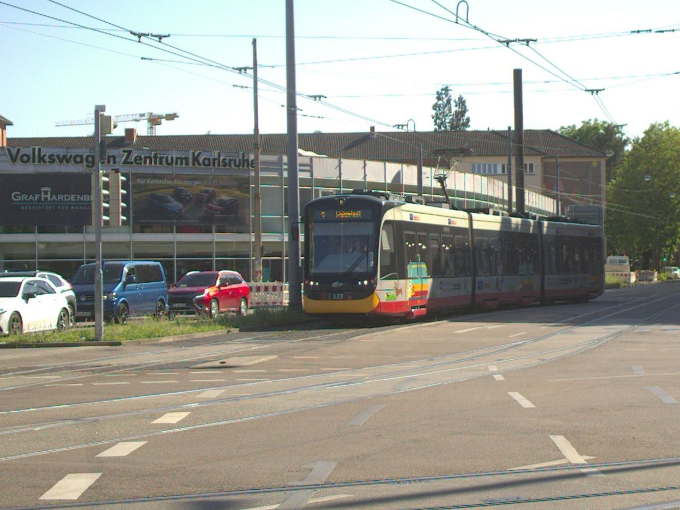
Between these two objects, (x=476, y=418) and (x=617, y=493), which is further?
(x=476, y=418)

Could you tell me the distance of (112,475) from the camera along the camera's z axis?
13.0 metres

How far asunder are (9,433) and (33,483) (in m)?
4.01

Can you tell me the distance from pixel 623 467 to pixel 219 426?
5.07 metres

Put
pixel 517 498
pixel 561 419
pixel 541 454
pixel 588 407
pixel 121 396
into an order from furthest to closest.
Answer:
1. pixel 121 396
2. pixel 588 407
3. pixel 561 419
4. pixel 541 454
5. pixel 517 498

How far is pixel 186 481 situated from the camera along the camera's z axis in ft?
41.4

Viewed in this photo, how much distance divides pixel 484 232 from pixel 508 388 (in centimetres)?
3750

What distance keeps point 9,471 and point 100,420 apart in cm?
455

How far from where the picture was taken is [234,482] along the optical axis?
1244 cm

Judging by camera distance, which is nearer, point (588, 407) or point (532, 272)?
point (588, 407)

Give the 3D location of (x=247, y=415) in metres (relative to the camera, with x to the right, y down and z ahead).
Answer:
(-0.93, 1.61, 18.32)

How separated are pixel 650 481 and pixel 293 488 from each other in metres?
2.44

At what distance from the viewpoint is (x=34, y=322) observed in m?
39.6

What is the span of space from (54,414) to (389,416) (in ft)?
12.0

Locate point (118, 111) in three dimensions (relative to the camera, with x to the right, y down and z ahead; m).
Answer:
(-4.50, -2.90, 36.89)

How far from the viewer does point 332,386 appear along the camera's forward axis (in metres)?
22.5

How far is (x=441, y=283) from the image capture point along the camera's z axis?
50.6 metres

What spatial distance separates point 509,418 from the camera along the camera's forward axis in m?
16.8

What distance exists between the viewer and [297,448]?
14456 mm

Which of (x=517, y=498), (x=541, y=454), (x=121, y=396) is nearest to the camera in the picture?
(x=517, y=498)

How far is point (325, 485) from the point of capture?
40.6 feet

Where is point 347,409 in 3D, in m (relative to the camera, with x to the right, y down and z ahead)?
(0.08, 1.58, 18.64)

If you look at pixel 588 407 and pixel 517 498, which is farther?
pixel 588 407
